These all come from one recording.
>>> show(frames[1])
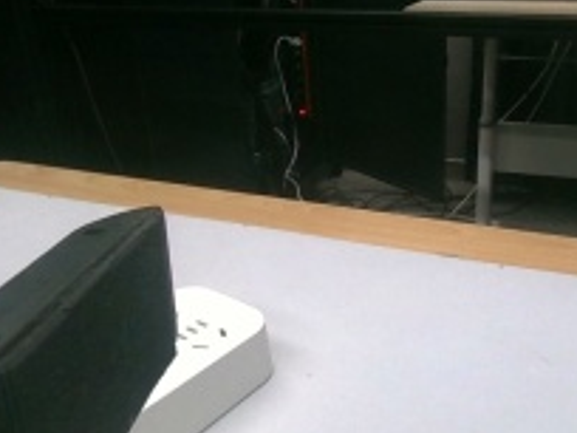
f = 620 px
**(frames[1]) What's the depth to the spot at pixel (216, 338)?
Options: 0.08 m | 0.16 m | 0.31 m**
0.31 m

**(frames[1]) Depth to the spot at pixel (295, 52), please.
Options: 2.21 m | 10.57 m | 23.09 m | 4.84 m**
2.21 m

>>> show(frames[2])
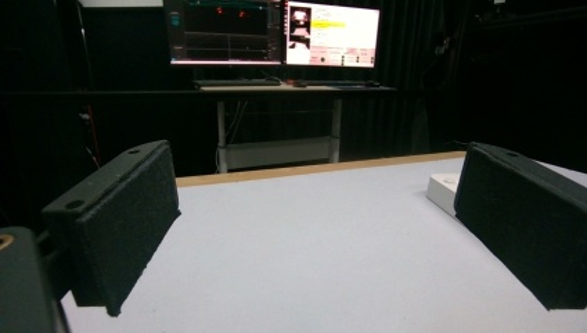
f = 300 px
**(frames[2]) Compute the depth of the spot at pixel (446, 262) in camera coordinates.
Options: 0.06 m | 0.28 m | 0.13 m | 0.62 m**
0.28 m

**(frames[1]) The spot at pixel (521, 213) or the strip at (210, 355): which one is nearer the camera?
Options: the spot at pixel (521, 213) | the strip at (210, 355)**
the strip at (210, 355)

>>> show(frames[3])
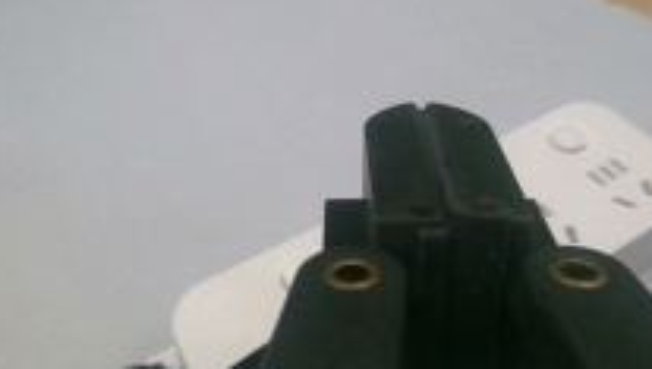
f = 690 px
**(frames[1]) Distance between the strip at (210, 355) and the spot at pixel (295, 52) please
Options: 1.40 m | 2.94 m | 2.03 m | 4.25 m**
2.03 m

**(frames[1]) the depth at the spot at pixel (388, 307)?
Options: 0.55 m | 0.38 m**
0.38 m

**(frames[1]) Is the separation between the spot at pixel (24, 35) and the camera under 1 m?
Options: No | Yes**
No

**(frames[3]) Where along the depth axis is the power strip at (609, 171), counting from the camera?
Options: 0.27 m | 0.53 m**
0.27 m

